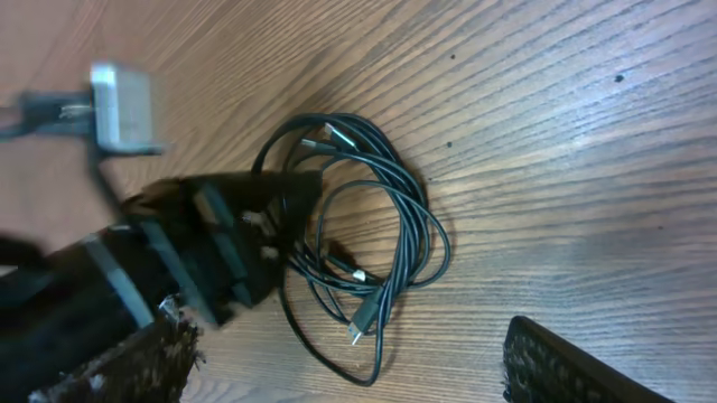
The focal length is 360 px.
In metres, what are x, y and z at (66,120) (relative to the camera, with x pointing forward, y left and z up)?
(0.160, 0.128, 0.035)

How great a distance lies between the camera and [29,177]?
74.5 centimetres

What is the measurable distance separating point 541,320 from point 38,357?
24.9 centimetres

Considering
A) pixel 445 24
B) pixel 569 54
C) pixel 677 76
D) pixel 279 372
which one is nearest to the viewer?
pixel 677 76

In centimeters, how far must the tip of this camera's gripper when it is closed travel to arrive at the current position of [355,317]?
19.6

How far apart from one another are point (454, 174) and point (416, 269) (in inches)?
2.82

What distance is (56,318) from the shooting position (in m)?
0.149

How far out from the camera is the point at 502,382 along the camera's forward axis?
0.772 ft

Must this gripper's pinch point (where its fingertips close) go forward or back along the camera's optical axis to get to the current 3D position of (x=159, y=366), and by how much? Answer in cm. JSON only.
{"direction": "back", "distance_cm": 1.8}

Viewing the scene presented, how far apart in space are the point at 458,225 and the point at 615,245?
8.5 cm

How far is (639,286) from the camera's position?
0.187 metres

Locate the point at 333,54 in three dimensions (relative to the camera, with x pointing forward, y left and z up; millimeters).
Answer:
(276, 17, 111)

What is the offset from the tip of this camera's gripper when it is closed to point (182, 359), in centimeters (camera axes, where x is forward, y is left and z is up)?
(-0.8, 4.1, -0.4)

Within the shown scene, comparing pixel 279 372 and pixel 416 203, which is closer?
pixel 416 203

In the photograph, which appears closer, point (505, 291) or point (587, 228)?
point (587, 228)

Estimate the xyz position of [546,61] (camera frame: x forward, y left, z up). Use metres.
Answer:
(0.198, -0.105, 0.076)

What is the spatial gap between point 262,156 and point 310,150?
0.048 metres

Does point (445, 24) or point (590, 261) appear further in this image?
point (445, 24)

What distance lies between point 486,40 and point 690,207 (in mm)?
135

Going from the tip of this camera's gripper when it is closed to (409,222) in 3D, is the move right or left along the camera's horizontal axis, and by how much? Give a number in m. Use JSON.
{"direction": "right", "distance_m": 0.037}

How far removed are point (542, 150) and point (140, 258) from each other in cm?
21.6

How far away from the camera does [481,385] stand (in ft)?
0.801

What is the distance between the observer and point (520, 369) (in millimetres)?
89

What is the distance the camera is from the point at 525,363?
86mm

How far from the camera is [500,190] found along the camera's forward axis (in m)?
0.221

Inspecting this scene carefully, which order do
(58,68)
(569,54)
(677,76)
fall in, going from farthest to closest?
(58,68)
(569,54)
(677,76)

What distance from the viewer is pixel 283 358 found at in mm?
356
